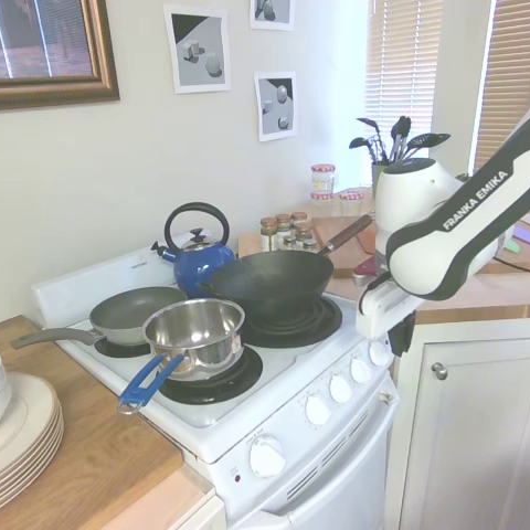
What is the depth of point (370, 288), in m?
0.637
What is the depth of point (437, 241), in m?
0.479
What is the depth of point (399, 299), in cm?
67.5
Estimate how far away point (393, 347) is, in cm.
76.7
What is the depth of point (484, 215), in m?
0.437
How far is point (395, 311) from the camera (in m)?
0.676
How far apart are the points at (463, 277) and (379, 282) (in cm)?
16.7
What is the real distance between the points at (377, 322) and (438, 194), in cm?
20.5
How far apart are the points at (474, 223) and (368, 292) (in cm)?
21.9
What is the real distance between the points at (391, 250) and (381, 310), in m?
0.148
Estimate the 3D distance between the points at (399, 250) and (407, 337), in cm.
28.8
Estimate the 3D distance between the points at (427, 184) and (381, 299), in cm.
17.6
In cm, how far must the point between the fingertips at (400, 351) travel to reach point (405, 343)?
2.9
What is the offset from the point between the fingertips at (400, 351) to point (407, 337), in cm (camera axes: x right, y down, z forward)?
0.3, -3.0, -2.6
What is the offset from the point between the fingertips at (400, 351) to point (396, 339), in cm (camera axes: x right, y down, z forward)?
-1.7, -2.7, -2.9
